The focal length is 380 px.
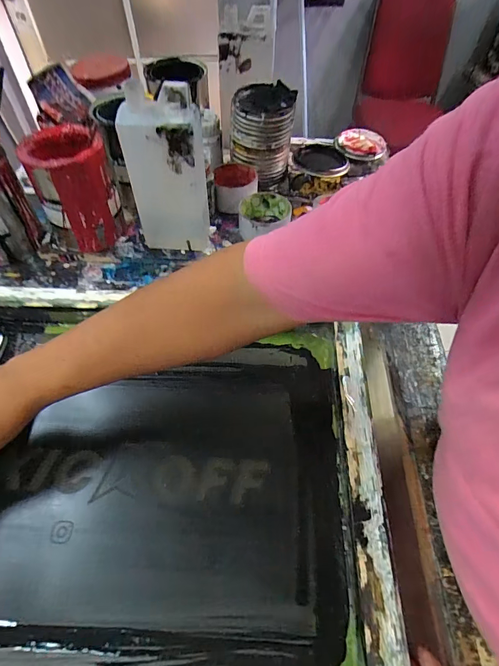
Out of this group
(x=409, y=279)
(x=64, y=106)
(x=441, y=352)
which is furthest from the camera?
(x=64, y=106)

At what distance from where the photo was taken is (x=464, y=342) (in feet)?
0.846

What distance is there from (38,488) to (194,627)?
21.0cm

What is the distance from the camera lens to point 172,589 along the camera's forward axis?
1.146 feet

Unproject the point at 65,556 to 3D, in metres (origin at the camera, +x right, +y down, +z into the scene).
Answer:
(-0.174, 0.212, 0.359)

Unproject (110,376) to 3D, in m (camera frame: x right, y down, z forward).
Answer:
(-0.128, 0.041, 0.350)

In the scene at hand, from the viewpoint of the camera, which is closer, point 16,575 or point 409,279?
point 409,279

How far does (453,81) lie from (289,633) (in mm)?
2784

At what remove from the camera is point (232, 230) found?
623 mm

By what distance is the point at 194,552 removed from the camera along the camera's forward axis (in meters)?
0.367

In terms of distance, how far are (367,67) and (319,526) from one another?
93.69 inches

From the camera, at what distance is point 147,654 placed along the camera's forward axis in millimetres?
317

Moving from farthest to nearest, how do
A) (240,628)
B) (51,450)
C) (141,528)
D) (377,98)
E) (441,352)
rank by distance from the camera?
(377,98)
(441,352)
(51,450)
(141,528)
(240,628)

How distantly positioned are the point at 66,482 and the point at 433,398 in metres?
0.434

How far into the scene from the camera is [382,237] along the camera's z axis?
0.783 feet

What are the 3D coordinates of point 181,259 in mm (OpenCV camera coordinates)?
(-106, -115, 594)

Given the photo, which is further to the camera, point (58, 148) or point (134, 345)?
point (58, 148)

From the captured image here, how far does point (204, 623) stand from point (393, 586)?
0.167 meters

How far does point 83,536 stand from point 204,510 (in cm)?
11.8

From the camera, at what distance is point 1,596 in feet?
1.129

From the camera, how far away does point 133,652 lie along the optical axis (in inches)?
12.53

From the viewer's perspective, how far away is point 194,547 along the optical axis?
1.212 feet
